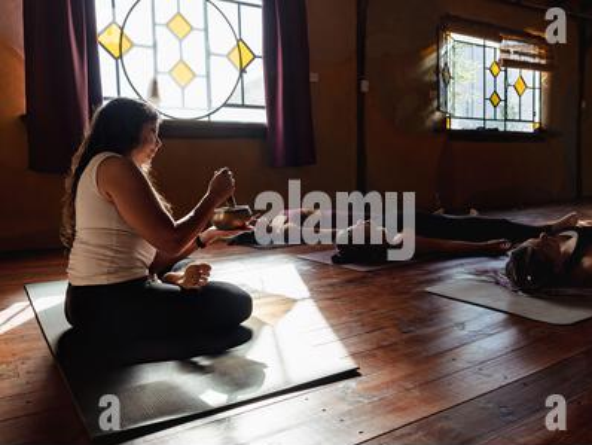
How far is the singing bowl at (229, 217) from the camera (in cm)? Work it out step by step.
Edge pixels: (211, 220), (251, 216)
Real size ≈ 14.2 cm
Apparent size = √((251 - 211)² + (220 - 216)²) = 40 px
Focal length ≈ 570 px
Distance from the camera = focal length · real size / apparent size = 570 · 14.2 / 40 = 202.3 cm
